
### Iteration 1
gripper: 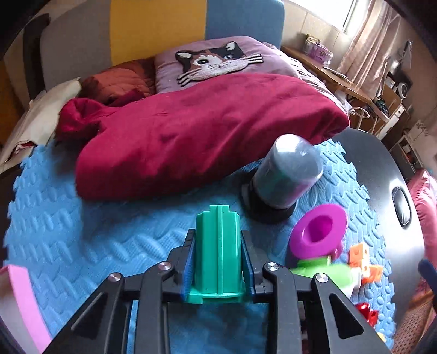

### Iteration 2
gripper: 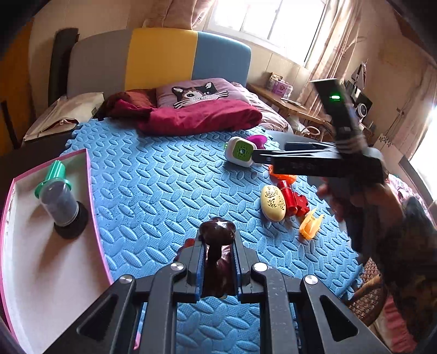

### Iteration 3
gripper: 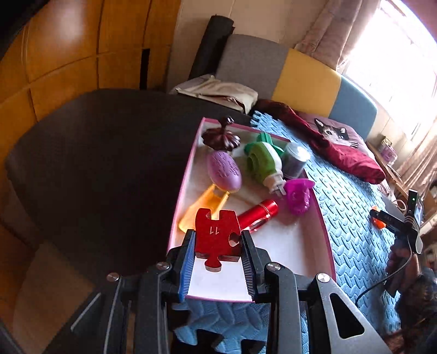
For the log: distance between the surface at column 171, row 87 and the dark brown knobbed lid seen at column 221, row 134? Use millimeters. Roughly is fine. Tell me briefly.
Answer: About 1325 mm, straight-line.
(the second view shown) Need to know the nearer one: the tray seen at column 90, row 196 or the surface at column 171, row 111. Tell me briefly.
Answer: The tray seen at column 90, row 196 sits closer.
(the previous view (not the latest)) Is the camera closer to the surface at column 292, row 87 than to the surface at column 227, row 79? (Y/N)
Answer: N
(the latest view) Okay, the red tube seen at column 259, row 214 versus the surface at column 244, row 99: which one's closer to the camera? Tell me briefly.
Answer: I'd say the red tube seen at column 259, row 214.
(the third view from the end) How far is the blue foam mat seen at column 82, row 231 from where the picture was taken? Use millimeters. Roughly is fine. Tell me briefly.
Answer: 117 mm.
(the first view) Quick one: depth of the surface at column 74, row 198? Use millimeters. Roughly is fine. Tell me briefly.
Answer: Somewhere near 130 mm.
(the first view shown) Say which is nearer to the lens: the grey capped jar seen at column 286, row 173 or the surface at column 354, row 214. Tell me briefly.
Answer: The grey capped jar seen at column 286, row 173 is nearer.
